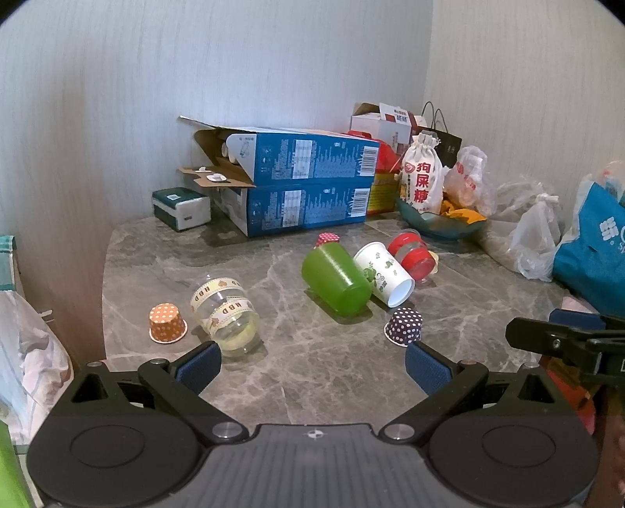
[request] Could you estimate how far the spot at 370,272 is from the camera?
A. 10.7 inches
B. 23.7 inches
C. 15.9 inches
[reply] C.
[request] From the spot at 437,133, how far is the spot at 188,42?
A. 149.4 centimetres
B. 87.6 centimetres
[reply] B.
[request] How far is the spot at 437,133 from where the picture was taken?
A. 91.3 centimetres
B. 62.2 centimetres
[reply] A.
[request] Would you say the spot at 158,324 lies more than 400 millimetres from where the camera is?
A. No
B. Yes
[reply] A.
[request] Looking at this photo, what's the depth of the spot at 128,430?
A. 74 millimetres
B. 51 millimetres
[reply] B.
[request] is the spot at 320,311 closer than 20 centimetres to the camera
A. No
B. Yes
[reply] A.
